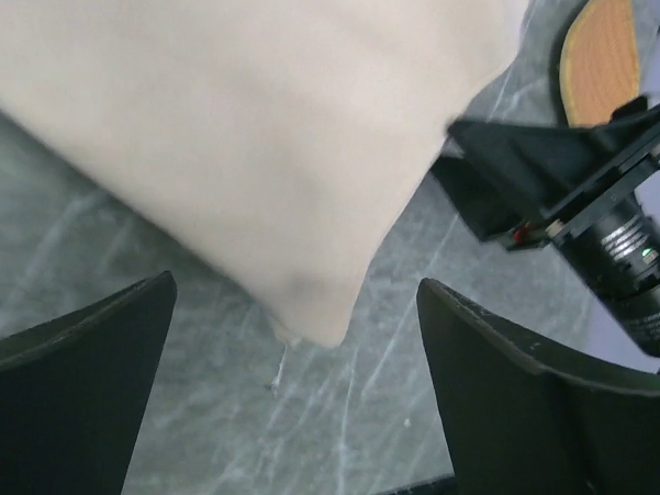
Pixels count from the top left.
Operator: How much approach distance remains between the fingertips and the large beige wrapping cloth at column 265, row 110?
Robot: Still 4.2 inches.
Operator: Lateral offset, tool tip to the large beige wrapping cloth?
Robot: About 0.8 inches to the left.
